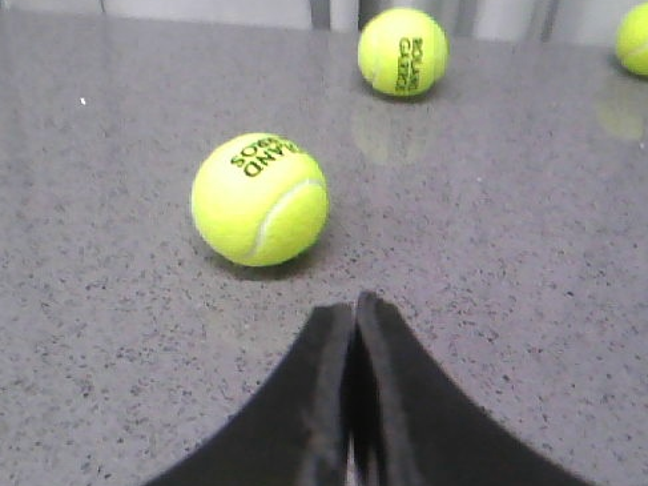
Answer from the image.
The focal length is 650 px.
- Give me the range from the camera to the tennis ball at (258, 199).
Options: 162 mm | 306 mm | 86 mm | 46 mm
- 306 mm
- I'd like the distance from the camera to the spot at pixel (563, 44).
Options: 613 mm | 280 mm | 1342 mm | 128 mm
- 613 mm
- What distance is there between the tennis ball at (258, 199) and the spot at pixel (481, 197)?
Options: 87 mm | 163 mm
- 163 mm
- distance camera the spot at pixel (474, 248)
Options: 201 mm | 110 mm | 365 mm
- 365 mm
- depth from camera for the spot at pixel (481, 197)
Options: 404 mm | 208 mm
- 404 mm
